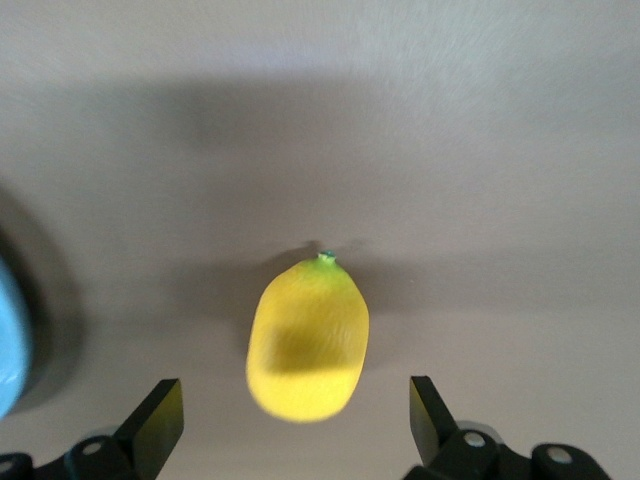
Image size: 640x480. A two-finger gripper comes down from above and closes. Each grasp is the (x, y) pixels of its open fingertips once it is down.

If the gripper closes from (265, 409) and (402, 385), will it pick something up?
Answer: No

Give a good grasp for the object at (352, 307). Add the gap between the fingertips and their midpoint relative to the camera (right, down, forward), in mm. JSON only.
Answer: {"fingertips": [[234, 317], [380, 347]], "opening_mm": 81, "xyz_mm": [-8, 49, 208]}

